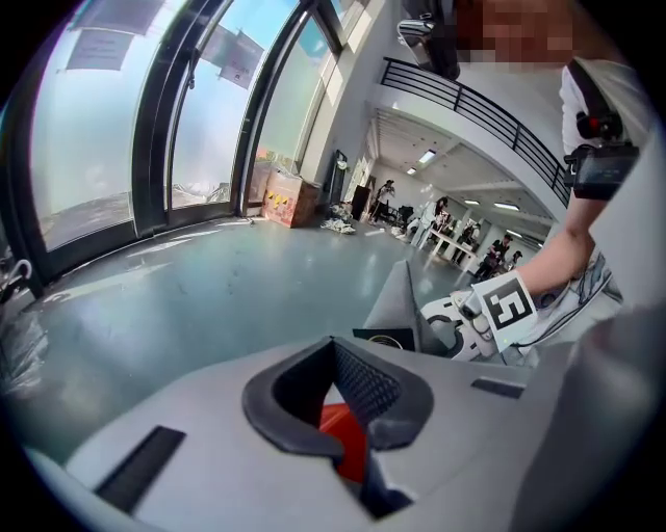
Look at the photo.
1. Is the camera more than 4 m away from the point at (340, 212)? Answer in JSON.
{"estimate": false}
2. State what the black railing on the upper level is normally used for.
It is used to keep people from falling off the upper level.
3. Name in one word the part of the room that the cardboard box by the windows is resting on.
Floor
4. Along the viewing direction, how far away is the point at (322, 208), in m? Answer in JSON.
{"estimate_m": 2.26}
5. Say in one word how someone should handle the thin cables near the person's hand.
Gently
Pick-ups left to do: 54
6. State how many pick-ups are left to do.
There are 54 pick-ups left to do.
